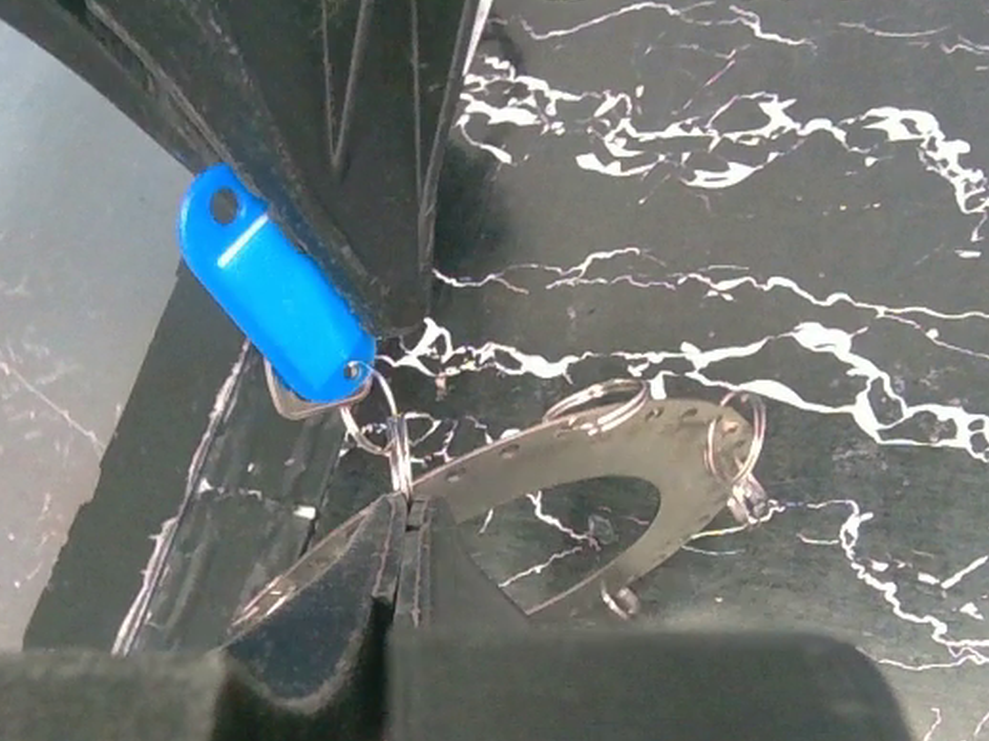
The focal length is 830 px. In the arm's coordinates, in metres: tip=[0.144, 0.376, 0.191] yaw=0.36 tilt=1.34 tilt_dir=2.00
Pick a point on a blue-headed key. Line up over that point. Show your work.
Blue-headed key: at (268, 283)
Where the gripper would land: (555, 668)
Error right in the image ≈ -0.016 m
Error up in the image ≈ 0.033 m
Image right, in the arm's axes = (cos(yaw), sin(yaw)) = (cos(0.36), sin(0.36)) = (0.936, 0.352)
Image up, in the arm's axes = (-sin(yaw), cos(yaw)) = (-0.352, 0.936)
Move = error right × image right + error up × image up = -0.016 × (0.936, 0.352) + 0.033 × (-0.352, 0.936) = (-0.027, 0.025) m
Target = tip + move = (0.144, 0.376) + (-0.027, 0.025) = (0.117, 0.401) m
Distance to move = √((-0.027)² + 0.025²) = 0.037 m
Lined up to begin with (within 0.02 m)? 0.037 ≥ 0.02, so no
